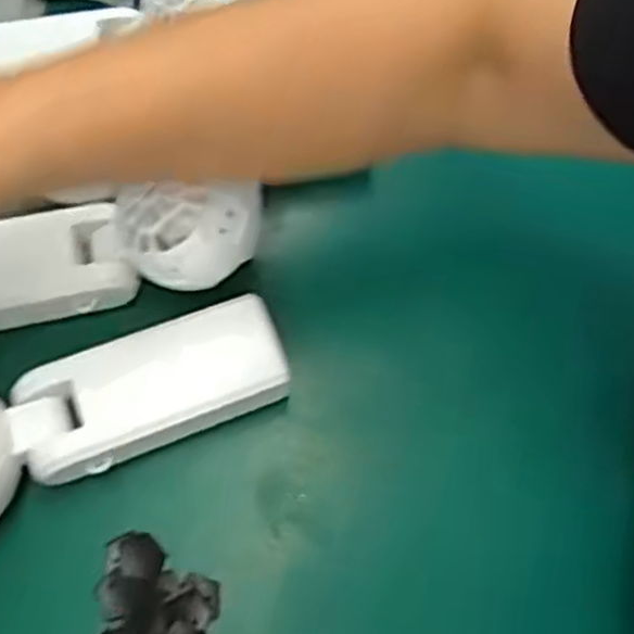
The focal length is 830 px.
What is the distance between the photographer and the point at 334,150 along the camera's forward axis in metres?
0.30

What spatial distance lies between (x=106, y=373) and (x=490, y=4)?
0.683 feet

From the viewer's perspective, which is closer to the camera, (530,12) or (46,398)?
(530,12)

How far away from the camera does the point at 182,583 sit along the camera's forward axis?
0.35 meters

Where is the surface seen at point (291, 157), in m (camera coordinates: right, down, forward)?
(-0.009, -0.060, 0.305)

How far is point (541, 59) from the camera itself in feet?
0.92

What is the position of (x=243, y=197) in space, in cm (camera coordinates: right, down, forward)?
(-3.1, -5.1, 34.6)

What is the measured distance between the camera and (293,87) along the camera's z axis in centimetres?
28.4

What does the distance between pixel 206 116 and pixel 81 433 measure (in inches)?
5.44

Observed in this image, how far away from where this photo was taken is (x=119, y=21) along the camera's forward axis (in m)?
0.41

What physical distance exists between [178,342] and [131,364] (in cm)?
2.1

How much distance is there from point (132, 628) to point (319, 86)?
21.8 centimetres

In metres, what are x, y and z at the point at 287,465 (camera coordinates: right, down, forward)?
(-0.013, 0.063, 0.373)

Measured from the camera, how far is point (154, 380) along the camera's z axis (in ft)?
1.13

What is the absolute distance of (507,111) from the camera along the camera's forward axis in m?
0.29

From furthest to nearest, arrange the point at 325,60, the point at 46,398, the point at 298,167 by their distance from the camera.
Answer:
the point at 46,398 → the point at 298,167 → the point at 325,60

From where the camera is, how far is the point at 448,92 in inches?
11.35

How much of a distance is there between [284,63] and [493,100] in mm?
76

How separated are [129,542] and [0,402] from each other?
0.254 ft

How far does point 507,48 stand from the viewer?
28.2 centimetres

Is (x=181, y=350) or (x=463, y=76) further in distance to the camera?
(x=181, y=350)

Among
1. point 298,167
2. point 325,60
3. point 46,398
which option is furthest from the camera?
point 46,398
